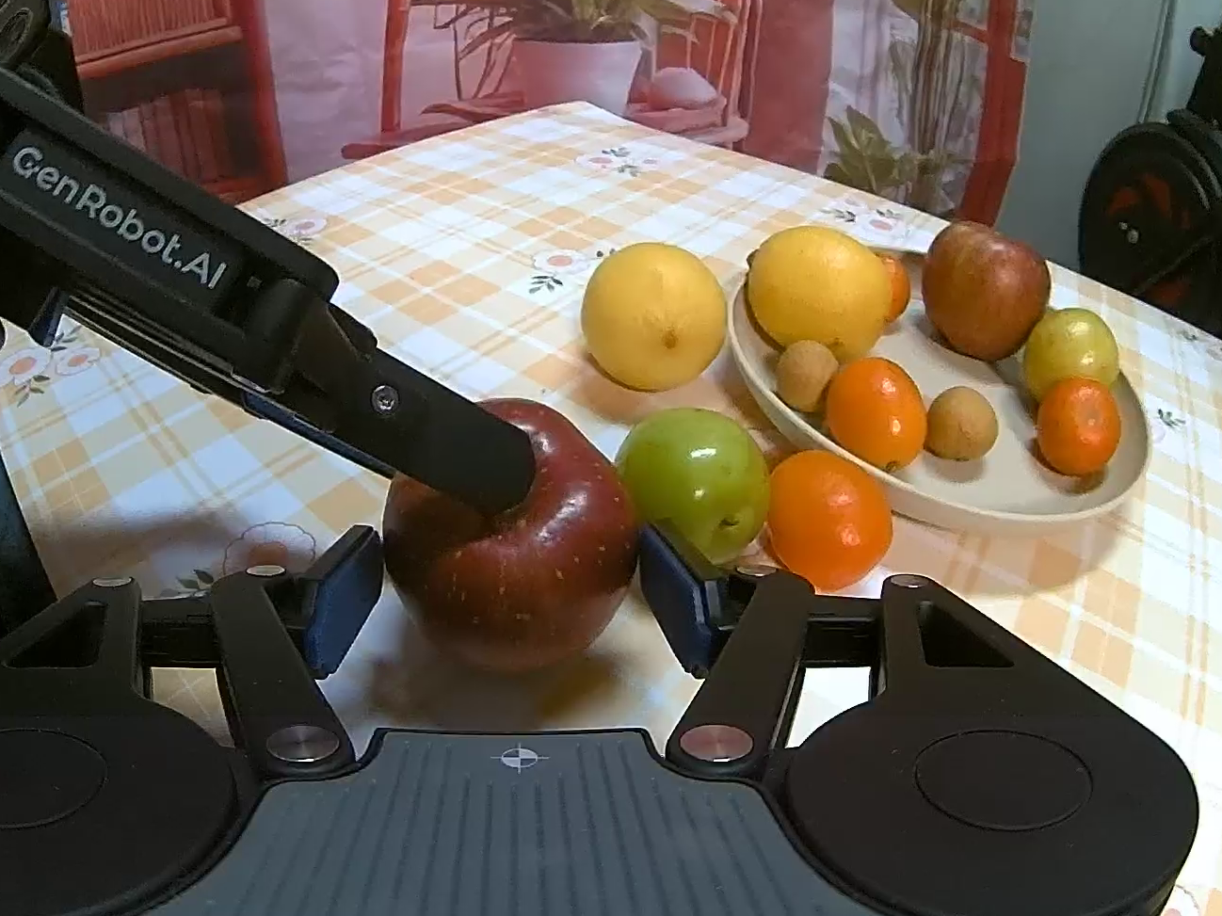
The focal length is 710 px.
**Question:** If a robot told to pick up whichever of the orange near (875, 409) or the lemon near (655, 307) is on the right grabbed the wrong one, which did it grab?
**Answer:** The lemon.

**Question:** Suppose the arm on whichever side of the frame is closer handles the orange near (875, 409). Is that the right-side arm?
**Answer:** Yes.

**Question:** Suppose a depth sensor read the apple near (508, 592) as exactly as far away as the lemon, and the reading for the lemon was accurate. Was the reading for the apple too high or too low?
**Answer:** Too high.

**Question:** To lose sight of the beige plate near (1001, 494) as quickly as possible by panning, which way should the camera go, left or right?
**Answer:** Left.

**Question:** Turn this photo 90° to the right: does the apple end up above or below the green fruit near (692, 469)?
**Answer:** Above.

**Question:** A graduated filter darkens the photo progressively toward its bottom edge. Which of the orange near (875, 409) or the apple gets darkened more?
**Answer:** The apple.

